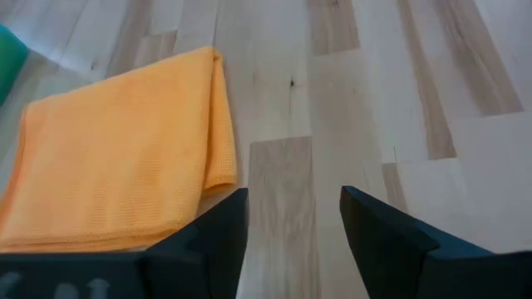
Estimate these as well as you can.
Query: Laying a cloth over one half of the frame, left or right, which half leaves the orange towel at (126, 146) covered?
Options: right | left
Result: left
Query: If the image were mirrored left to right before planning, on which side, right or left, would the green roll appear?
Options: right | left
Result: right
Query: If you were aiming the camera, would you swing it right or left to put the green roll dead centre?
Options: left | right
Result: left
